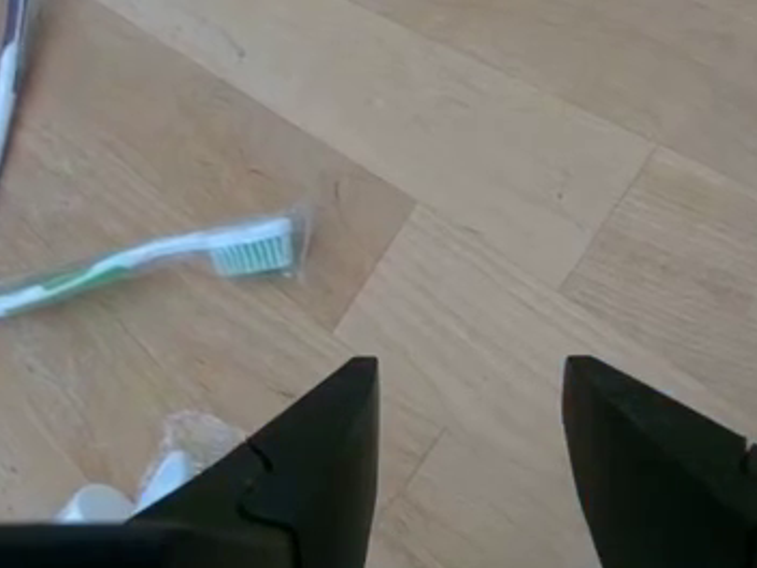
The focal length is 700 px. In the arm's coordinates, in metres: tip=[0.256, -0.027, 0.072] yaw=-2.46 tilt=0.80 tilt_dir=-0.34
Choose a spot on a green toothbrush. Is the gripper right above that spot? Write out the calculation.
Green toothbrush: at (110, 272)
Spot straight below the gripper: (587, 417)
Gap right in the image: about -0.155 m
Gap up in the image: about 0.054 m
Image right, in the arm's axes = (cos(yaw), sin(yaw)) = (cos(-2.46), sin(-2.46)) = (-0.777, -0.630)
Image up, in the arm's axes = (-sin(yaw), cos(yaw)) = (0.630, -0.777)
Move = gap right * image right + gap up * image up = -0.155 * (-0.777, -0.630) + 0.054 * (0.630, -0.777) = (0.154, 0.056) m
Goal = tip + move = (0.256, -0.027) + (0.154, 0.056) = (0.410, 0.029) m
Length of the move = sqrt(0.154^2 + 0.056^2) = 0.164 m
Lined up (within 0.02 m)? 0.164 >= 0.02, so no
